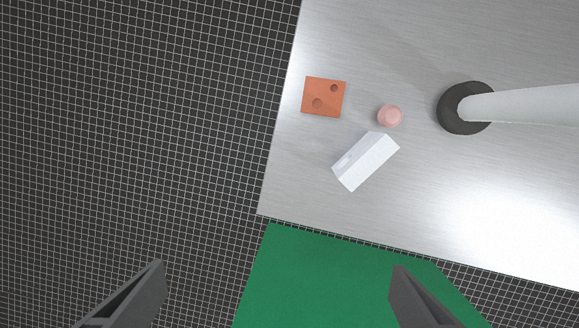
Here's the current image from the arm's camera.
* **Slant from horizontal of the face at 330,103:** 0°
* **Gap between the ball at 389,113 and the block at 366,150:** 1.8 cm
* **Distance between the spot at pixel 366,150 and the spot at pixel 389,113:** 8.7 cm
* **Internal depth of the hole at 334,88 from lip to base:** 0.8 cm
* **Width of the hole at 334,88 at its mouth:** 1.3 cm
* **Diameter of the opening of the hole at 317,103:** 1.8 cm
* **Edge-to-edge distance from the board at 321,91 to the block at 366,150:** 5.6 cm
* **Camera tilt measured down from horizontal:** 79°
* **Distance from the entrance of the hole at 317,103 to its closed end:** 0.5 cm
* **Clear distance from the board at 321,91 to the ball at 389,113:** 6.3 cm
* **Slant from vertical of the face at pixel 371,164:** 90°
